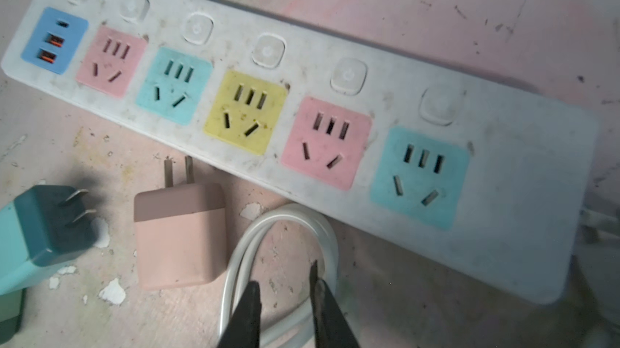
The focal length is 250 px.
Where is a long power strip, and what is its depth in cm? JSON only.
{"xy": [438, 158], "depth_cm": 11.1}
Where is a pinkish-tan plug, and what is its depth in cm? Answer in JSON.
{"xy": [178, 214], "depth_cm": 13.1}
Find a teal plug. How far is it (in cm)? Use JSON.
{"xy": [34, 237], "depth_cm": 13.2}
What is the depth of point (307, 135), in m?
0.121
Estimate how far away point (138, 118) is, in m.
0.135
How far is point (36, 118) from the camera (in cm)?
17.9
